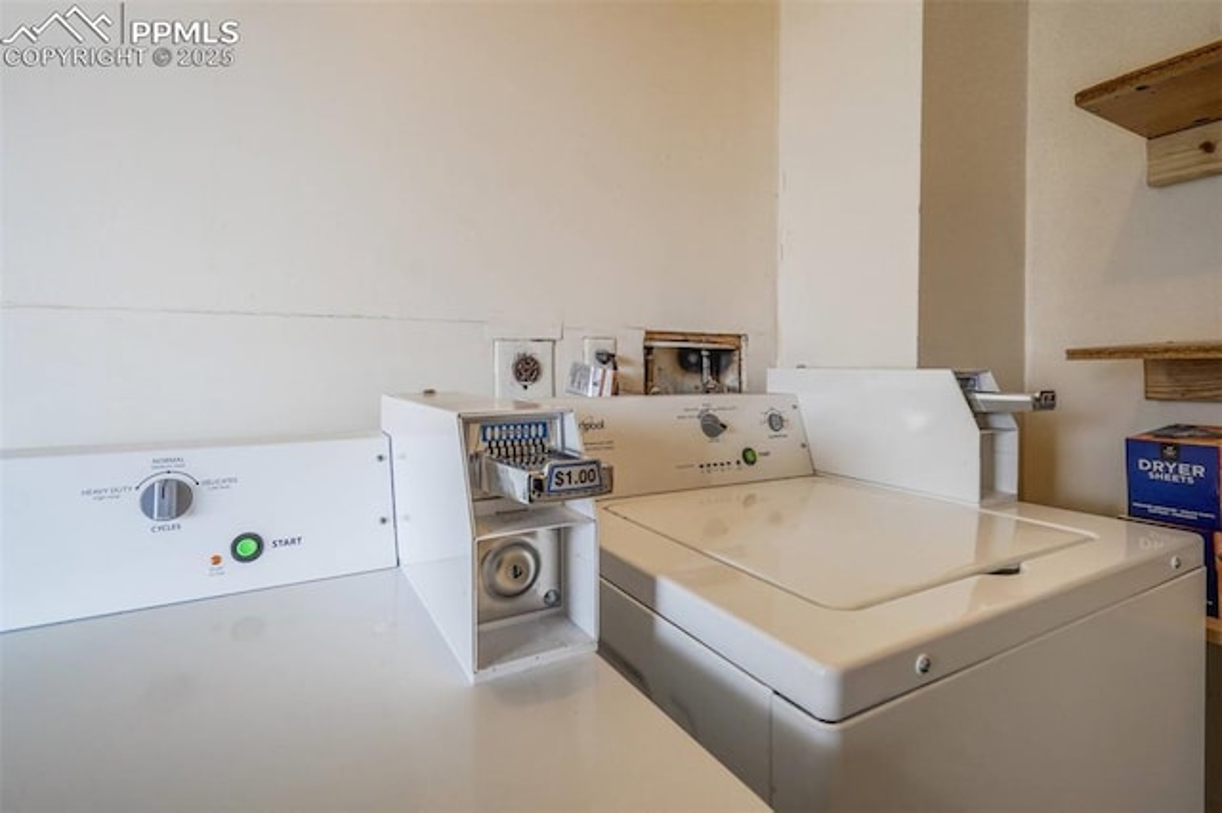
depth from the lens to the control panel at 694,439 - 134.7 centimeters
